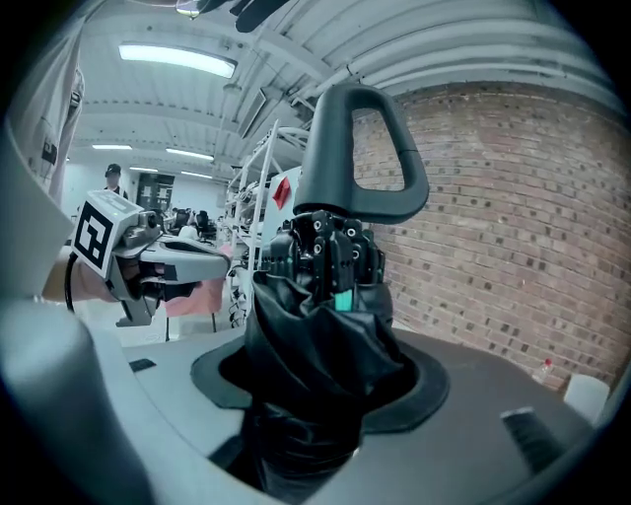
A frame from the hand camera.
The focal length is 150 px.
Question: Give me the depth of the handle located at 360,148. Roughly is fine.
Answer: That's 46 in.

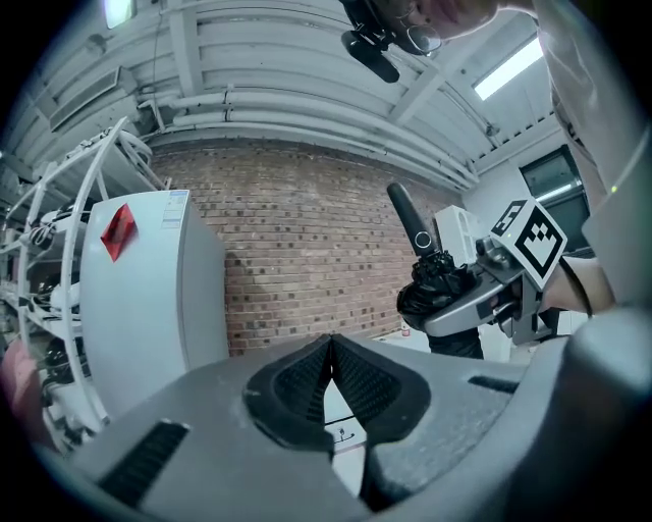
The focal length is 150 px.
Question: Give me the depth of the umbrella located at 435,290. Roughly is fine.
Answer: That's 6 in.

